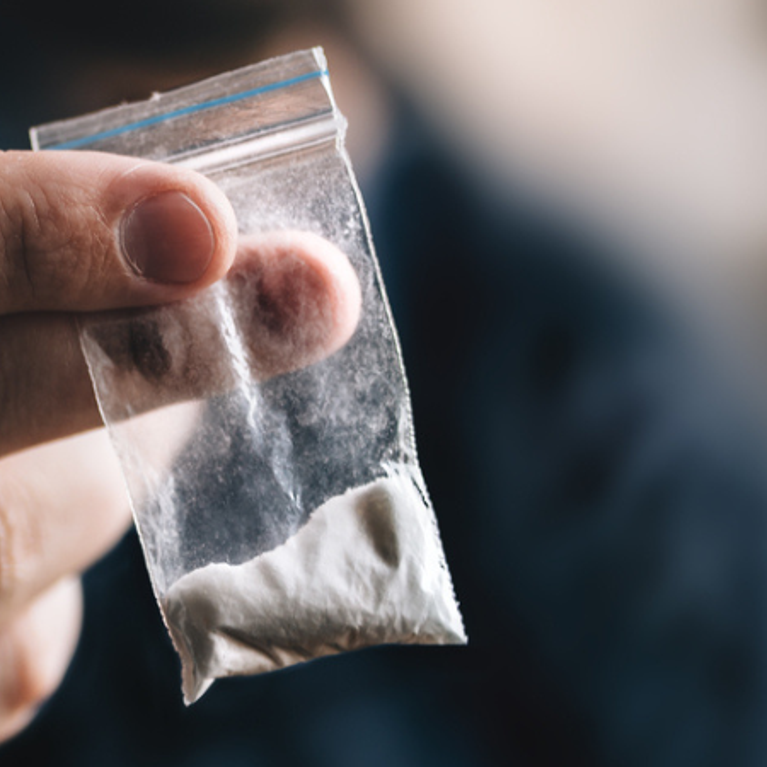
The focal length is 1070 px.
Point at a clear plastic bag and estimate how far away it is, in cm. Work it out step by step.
Position in the image: (271, 447)
Edge pixels: (215, 79), (307, 657)
Span in the image = √((307 − 215)² + (657 − 79)²) = 585 px
Actual span ≈ 6.9 cm
Distance from the camera = focal length × actual span / span in the image = 1070 × 6.9 / 585 = 12.6 cm
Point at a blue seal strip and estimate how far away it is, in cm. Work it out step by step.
Position in the image: (183, 111)
Edge pixels: (46, 149), (326, 70)
Span in the image = √((326 − 46)² + (149 − 70)²) = 291 px
Actual span ≈ 3.6 cm
Distance from the camera = focal length × actual span / span in the image = 1070 × 3.6 / 291 = 13.2 cm
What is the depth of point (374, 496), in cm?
12.3
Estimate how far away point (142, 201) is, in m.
0.118
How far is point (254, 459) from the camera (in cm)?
13.0
